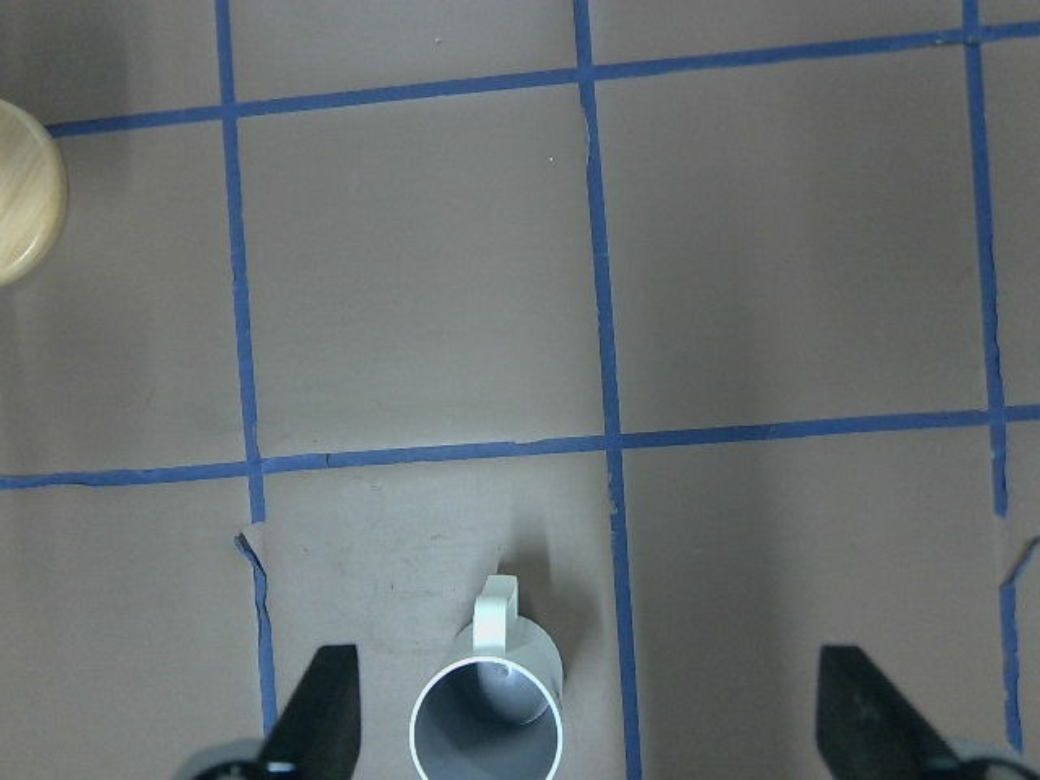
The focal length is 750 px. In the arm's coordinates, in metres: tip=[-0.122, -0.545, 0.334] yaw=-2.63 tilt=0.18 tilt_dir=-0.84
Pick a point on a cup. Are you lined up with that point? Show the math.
Cup: pixel (488, 735)
Spot straight below the gripper: (568, 510)
Error right in the image ≈ -0.054 m
Error up in the image ≈ -0.137 m
Image right, in the arm's axes = (cos(yaw), sin(yaw)) = (cos(-2.63), sin(-2.63)) = (-0.872, -0.490)
Image up, in the arm's axes = (-sin(yaw), cos(yaw)) = (0.490, -0.872)
Move = error right × image right + error up × image up = -0.054 × (-0.872, -0.490) + (-0.137) × (0.490, -0.872) = (-0.020, 0.146) m
Target = tip + move = (-0.122, -0.545) + (-0.020, 0.146) = (-0.142, -0.399) m
Length of the move = √((-0.020)² + 0.146²) = 0.147 m
Lined up (within 0.02 m)? 0.147 ≥ 0.02, so no
